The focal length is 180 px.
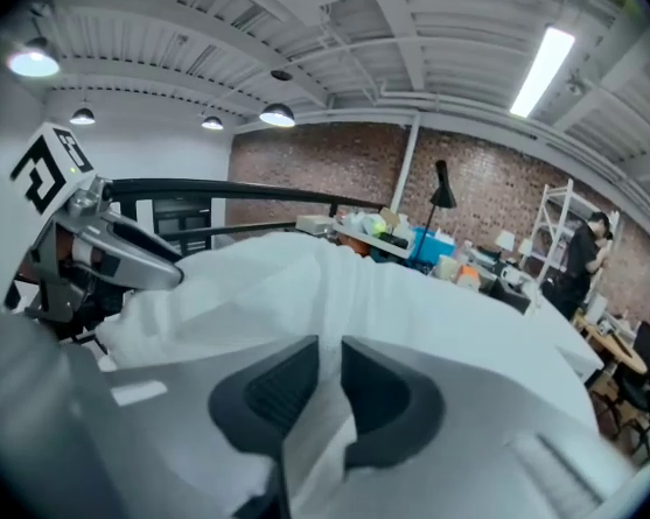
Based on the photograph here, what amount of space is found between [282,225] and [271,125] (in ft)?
14.20

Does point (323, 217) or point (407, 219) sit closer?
point (323, 217)

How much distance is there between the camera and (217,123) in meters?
3.11

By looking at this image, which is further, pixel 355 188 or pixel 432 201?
pixel 355 188

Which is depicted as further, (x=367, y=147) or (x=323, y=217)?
(x=367, y=147)

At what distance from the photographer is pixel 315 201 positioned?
4.157ft

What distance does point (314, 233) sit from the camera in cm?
98.8

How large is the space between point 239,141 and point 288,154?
99.80 inches

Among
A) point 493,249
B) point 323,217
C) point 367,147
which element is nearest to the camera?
point 323,217

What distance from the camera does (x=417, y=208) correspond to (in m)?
2.47

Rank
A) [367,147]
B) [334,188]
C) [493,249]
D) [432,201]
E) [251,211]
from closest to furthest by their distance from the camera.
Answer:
[432,201] < [493,249] < [367,147] < [334,188] < [251,211]

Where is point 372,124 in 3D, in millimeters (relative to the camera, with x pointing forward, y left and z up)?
(2524, -828, 2356)

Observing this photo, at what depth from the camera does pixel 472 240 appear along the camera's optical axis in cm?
209.0

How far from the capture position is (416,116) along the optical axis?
1993mm

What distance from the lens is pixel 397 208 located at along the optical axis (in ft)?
8.29

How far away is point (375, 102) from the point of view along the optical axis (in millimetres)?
2089

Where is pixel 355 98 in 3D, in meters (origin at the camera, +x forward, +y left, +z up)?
(2.595, -0.570, 3.081)

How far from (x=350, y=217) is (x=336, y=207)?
0.78 meters

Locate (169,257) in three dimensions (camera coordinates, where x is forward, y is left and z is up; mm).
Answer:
(163, 177, 1)

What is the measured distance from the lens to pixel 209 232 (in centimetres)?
73.9

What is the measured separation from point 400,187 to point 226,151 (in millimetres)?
5614

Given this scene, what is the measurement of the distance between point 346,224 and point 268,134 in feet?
15.29

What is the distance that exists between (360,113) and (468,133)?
185.2 centimetres
